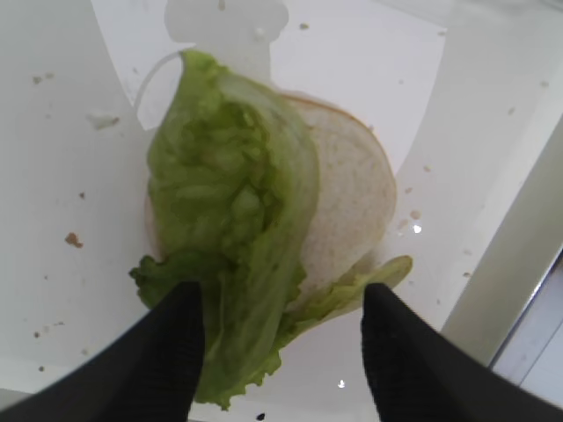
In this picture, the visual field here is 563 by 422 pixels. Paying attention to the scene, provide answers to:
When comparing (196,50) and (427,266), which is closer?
(196,50)

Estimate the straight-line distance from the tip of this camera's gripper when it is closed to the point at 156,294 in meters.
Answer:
0.05

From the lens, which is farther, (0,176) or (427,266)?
(427,266)

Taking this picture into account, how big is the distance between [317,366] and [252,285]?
87 mm

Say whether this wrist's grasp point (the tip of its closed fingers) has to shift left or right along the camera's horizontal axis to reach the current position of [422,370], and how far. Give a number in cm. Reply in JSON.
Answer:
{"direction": "right", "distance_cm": 2.5}

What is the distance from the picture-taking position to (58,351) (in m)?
0.18

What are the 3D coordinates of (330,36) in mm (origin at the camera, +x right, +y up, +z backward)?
(15, 54, -143)

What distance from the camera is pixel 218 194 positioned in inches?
4.95

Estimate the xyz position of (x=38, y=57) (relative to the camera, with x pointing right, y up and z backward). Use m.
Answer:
(-0.078, 0.044, -0.137)

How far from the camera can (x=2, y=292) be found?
0.17m

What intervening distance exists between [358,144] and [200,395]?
0.322ft

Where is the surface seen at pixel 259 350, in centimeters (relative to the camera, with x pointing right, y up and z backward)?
(-0.8, -5.1, -14.3)

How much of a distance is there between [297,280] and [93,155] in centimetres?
8.4

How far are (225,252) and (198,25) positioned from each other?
0.07m

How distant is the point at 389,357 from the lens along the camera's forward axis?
95mm

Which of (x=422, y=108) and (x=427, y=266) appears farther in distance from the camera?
(x=427, y=266)

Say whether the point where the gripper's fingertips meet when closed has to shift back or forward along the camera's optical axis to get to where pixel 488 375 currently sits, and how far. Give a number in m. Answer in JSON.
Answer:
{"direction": "back", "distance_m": 0.044}

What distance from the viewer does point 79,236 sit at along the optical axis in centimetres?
16.1

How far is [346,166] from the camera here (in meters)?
0.15

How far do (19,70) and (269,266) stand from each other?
101 millimetres

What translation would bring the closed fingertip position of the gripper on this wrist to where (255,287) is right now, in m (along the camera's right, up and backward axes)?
(-0.008, 0.005, -0.012)

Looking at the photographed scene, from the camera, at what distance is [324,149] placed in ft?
0.47

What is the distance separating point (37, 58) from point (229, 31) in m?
0.06

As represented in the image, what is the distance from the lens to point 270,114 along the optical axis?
0.12 meters

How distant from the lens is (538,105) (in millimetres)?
160
